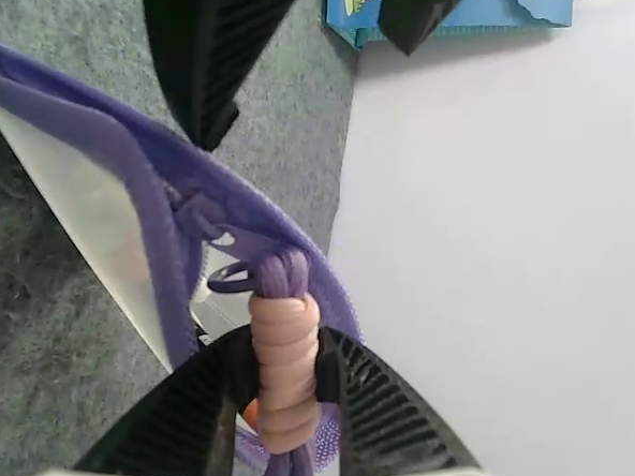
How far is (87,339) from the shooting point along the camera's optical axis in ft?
1.015

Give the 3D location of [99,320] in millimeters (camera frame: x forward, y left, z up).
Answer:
(319, 144, -54)

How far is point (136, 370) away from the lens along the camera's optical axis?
1.142 ft

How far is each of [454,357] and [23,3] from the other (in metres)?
0.403

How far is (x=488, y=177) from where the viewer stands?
0.456m

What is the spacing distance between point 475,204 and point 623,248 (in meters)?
0.122

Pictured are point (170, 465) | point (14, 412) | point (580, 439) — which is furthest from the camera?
point (580, 439)

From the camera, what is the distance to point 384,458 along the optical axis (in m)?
0.080

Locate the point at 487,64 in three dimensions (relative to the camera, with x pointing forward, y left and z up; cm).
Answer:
(47.0, -16.1, 16.5)

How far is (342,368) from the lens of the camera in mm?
106

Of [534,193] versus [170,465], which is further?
[534,193]

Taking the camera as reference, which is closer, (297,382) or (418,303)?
(297,382)

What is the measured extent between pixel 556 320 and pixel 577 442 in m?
0.098

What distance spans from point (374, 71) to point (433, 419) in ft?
1.588

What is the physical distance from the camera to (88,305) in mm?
310

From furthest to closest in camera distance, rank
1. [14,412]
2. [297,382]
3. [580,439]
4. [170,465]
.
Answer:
1. [580,439]
2. [14,412]
3. [297,382]
4. [170,465]

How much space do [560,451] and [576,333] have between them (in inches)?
3.79

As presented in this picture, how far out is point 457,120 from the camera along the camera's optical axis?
474mm

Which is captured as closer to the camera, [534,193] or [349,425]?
[349,425]

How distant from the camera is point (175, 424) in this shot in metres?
0.088

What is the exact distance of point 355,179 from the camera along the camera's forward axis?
20.41 inches

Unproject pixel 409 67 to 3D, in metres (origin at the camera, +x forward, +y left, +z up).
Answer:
(0.509, -0.095, 0.177)

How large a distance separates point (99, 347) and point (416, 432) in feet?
0.934
